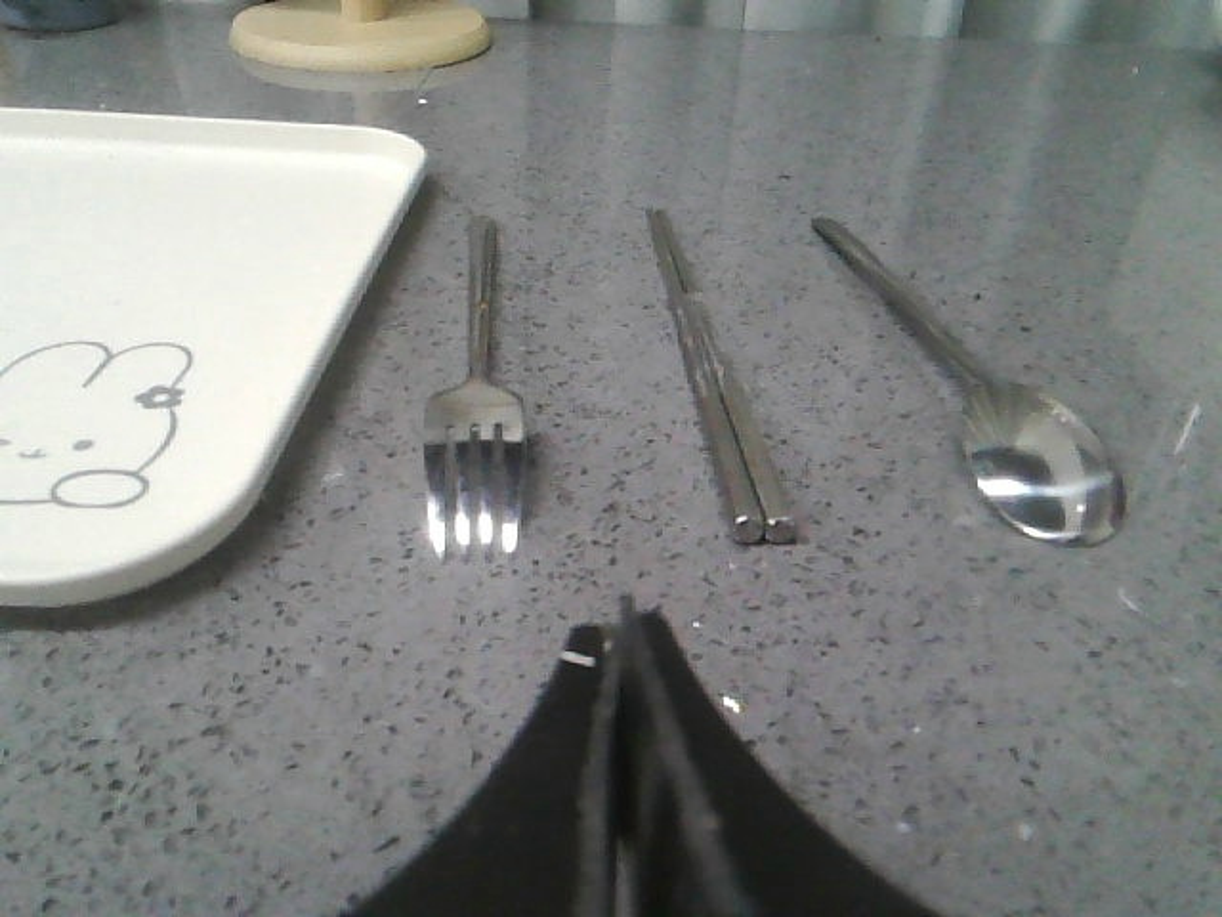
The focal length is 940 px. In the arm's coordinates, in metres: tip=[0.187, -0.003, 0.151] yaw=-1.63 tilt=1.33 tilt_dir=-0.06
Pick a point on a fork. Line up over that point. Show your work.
Fork: at (478, 411)
Where the gripper would land: (628, 903)
Offset right in the picture ≈ -0.035 m
Offset up in the picture ≈ 0.113 m
Picture right, in the arm's axes = (cos(yaw), sin(yaw)) = (cos(-1.63), sin(-1.63)) = (-0.059, -0.998)
Picture up, in the arm's axes = (-sin(yaw), cos(yaw)) = (0.998, -0.059)
Move = offset right × picture right + offset up × picture up = -0.035 × (-0.059, -0.998) + 0.113 × (0.998, -0.059) = (0.115, 0.028) m
Goal = tip + move = (0.187, -0.003) + (0.115, 0.028) = (0.302, 0.025) m
Length of the move = √(0.115² + 0.028²) = 0.118 m
Lined up to begin with (within 0.02 m)? 0.118 ≥ 0.02, so no
